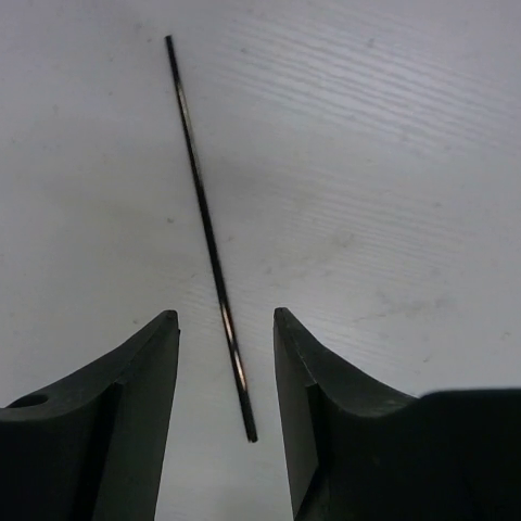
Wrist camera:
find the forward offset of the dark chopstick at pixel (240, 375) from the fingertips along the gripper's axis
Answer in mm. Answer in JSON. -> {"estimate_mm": 30}
